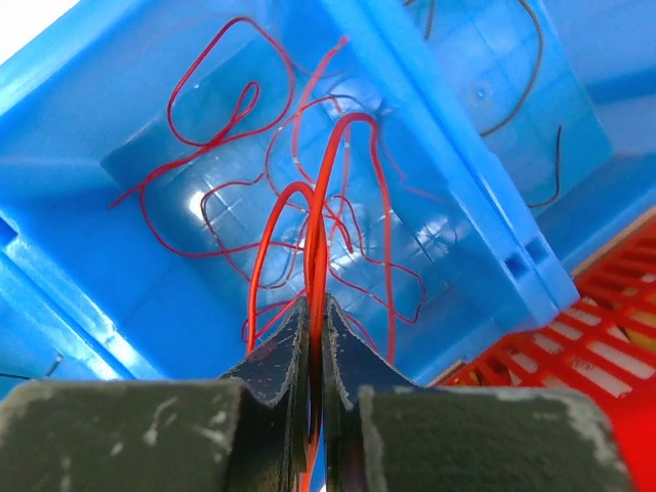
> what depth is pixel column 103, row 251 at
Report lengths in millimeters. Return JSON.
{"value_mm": 180}
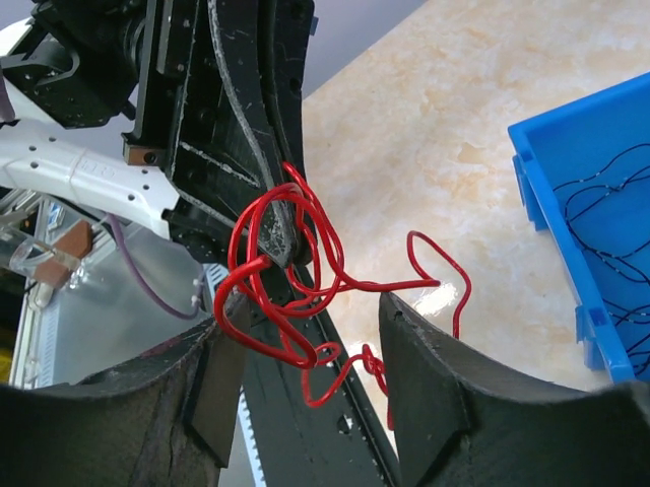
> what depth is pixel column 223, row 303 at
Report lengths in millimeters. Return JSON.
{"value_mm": 123}
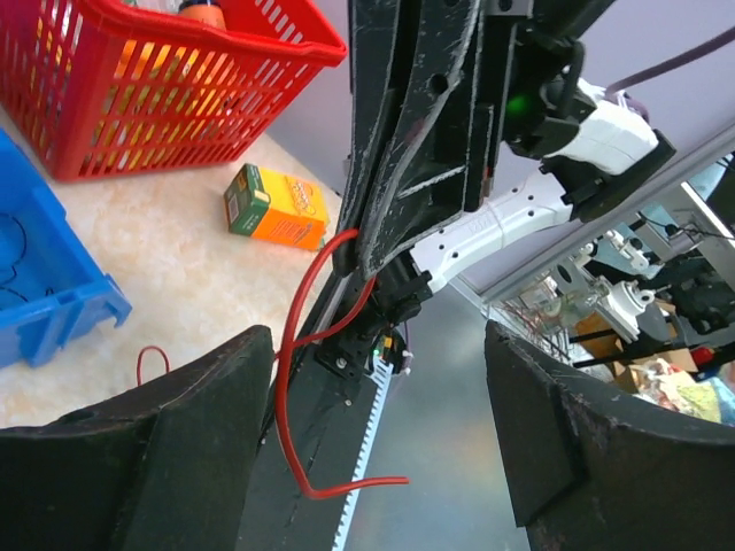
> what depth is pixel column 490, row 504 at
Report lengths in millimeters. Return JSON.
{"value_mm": 626}
